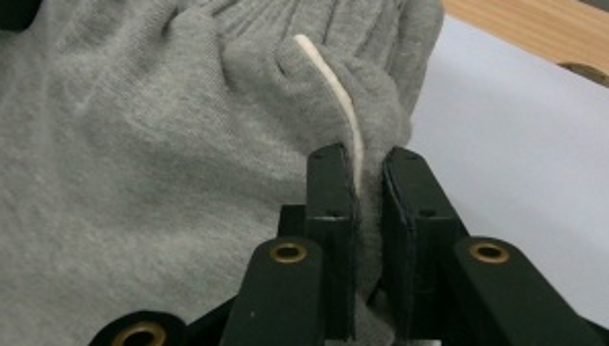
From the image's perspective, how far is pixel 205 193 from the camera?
0.344 feet

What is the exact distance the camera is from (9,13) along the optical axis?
0.13m

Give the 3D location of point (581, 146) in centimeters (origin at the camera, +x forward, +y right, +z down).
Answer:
(20.9, 13.5, -1.3)

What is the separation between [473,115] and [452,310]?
17.2cm

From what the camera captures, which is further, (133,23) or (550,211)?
(550,211)

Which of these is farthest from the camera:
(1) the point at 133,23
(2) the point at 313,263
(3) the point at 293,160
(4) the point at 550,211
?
(4) the point at 550,211

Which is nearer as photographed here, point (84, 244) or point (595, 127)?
point (84, 244)

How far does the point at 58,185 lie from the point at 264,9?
2.96 inches

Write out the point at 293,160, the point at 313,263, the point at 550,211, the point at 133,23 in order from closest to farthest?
1. the point at 313,263
2. the point at 293,160
3. the point at 133,23
4. the point at 550,211

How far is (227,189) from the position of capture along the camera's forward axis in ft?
0.34

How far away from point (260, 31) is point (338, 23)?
22 millimetres

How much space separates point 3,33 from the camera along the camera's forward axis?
14.9 cm

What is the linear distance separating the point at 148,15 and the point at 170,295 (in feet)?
0.25

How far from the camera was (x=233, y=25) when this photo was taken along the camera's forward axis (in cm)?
12.8

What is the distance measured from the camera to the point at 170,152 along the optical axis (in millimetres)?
102

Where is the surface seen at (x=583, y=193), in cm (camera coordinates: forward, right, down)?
(19.6, 12.7, 0.9)

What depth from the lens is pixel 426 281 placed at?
7.5cm

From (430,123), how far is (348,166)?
141mm

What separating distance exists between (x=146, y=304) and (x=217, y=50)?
0.07m

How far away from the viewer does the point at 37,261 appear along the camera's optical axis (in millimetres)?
113

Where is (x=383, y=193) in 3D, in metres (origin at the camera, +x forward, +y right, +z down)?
(0.092, 0.016, 0.004)

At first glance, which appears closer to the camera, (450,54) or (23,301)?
(23,301)

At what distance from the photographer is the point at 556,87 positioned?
230 mm
